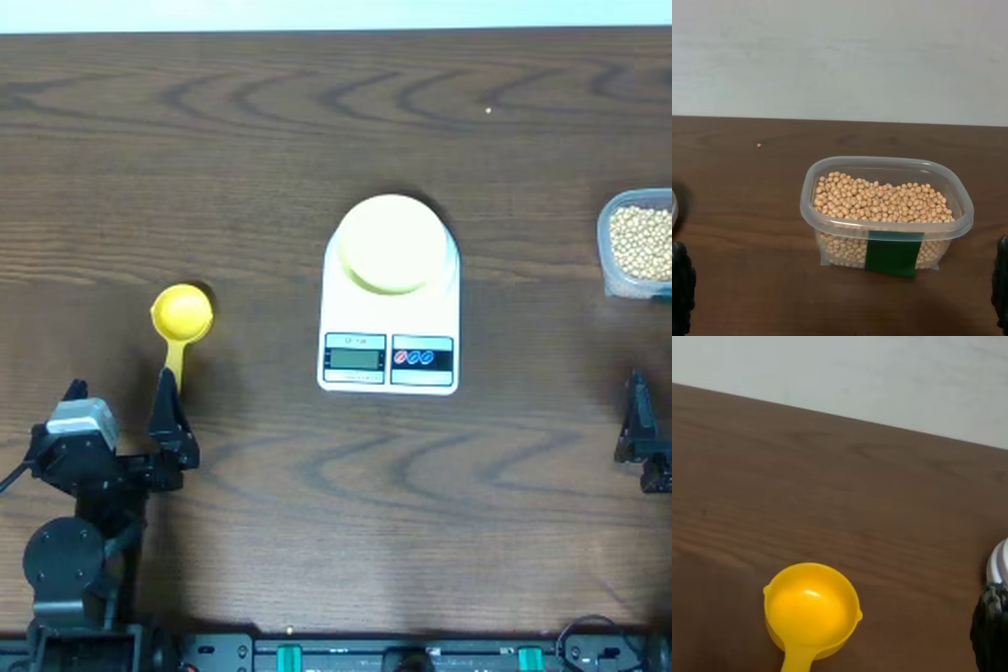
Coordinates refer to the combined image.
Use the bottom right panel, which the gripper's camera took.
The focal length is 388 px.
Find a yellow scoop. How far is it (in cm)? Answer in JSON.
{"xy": [810, 614], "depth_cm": 27.9}
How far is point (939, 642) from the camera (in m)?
0.29
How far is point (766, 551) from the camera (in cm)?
33.3
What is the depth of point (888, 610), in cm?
30.3
